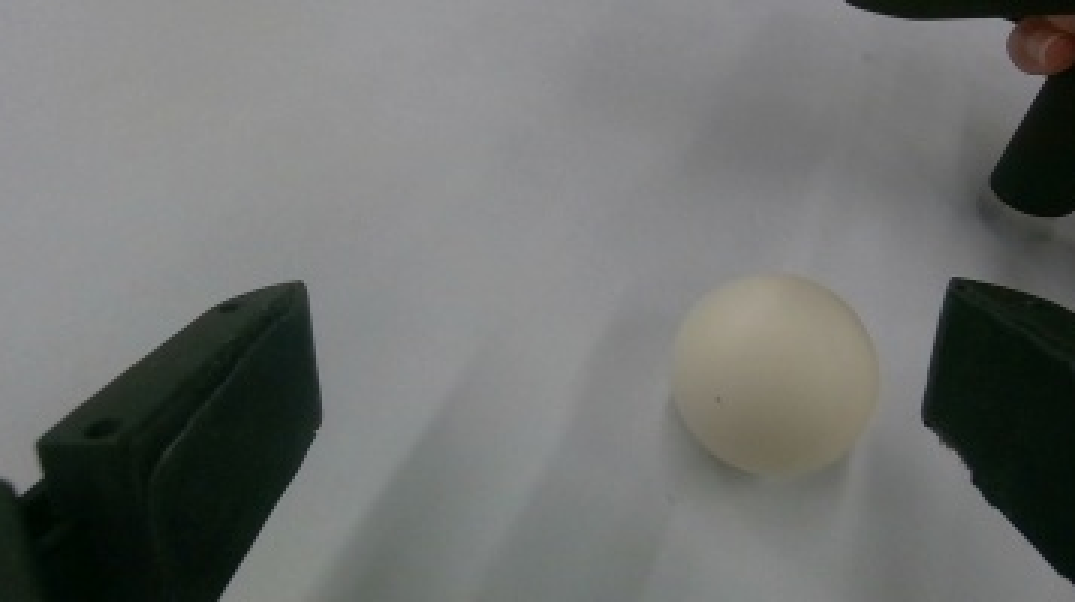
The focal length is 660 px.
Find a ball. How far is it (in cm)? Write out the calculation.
Pixel: (775, 371)
Edges: (673, 374), (877, 374)
Size in pixels = 877 - 673 = 204 px
Real size ≈ 3.9 cm
Distance from the camera = focal length × real size / size in pixels = 660 × 3.9 / 204 = 12.6 cm
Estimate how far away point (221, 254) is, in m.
0.159
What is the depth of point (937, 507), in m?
0.145
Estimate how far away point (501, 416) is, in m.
0.143
